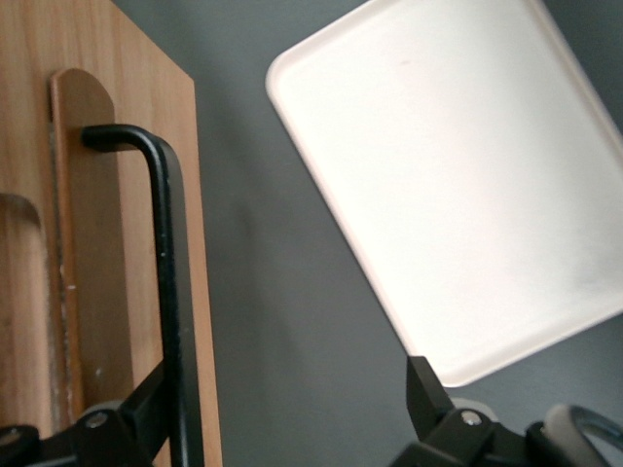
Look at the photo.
the surface at (488,259) distance to camera: 36.7 centimeters
the handle bar at (167,253) distance to camera: 12.8 centimeters
the surface at (457,148) distance to camera: 36.6 centimeters
the surface at (44,291) distance to camera: 12.2 centimeters
the surface at (192,448) distance to camera: 11.9 centimeters
the surface at (136,271) distance to camera: 16.4 centimeters
the surface at (578,252) distance to camera: 35.4 centimeters
